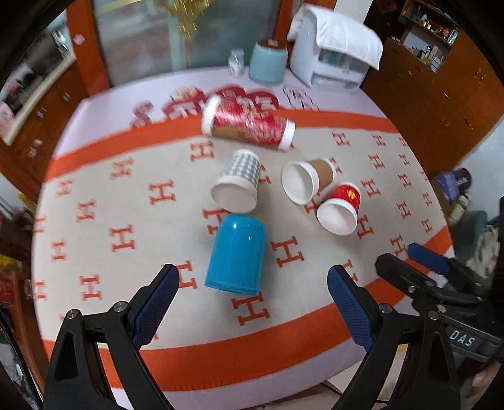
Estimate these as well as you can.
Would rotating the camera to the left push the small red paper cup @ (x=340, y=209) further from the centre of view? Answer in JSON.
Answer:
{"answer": "yes"}
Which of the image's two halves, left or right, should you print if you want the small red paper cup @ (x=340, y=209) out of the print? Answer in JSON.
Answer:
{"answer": "left"}
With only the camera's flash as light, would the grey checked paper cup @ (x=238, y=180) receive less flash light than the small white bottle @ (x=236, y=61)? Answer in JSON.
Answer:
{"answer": "no"}
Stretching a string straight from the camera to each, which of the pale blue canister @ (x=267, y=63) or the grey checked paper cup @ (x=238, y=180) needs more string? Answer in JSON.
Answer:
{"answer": "the pale blue canister"}
